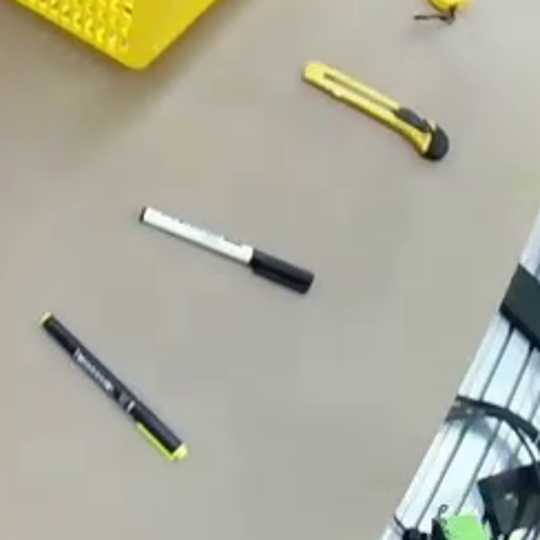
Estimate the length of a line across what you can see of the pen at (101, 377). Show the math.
Actual span ~ 13.3 cm
Endpoints: (43, 319), (182, 458)
Span in pixels = sqrt((182 - 43)**2 + (458 - 319)**2) = 197 px
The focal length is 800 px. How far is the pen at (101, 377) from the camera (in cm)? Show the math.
Depth = focal length * actual span / span in pixels = 800 * 13.3 / 197 = 54.0 cm
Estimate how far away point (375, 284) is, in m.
0.608
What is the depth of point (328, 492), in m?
0.530
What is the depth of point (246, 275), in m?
0.591
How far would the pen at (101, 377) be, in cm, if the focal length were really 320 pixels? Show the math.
Depth = focal length * actual span / span in pixels = 320 * 13.3 / 197 = 21.6 cm
